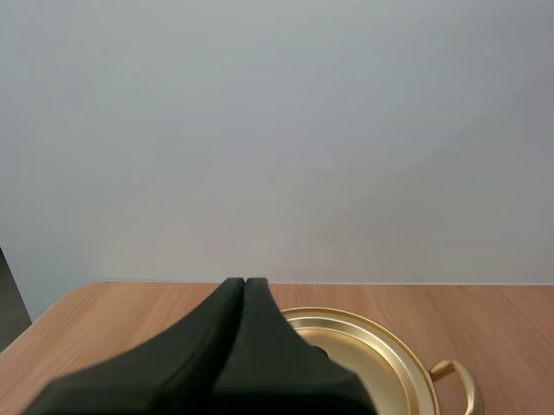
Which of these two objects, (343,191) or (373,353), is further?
(343,191)

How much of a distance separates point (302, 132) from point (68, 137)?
0.910 ft

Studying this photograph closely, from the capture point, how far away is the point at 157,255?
18.24 inches

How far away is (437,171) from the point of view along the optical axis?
39.5cm

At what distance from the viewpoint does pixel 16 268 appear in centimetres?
48.6

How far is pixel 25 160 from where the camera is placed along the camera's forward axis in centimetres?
41.2

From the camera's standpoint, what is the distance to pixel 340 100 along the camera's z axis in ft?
1.203

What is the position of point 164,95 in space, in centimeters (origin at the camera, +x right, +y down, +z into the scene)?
(-13.2, -12.3, 37.2)

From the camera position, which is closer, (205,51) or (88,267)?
(205,51)

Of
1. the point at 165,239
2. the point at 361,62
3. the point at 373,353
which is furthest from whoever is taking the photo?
the point at 165,239

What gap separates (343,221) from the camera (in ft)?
1.408

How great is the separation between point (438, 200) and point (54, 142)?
1.543 ft

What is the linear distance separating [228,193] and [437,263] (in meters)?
0.290

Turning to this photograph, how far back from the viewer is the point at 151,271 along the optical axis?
475mm

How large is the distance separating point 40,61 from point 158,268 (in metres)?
0.283

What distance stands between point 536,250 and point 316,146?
31.7 cm

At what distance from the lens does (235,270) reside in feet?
1.534

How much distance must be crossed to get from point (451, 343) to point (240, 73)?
1.200 feet

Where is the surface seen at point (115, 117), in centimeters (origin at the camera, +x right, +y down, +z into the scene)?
(-19.3, -10.3, 38.4)

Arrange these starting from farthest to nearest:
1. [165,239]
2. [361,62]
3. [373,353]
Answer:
[165,239], [361,62], [373,353]

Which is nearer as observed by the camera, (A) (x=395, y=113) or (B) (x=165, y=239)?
(A) (x=395, y=113)

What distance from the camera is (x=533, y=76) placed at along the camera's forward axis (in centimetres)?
34.7

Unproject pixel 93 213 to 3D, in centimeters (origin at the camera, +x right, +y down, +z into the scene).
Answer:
(-25.0, 0.8, 44.0)
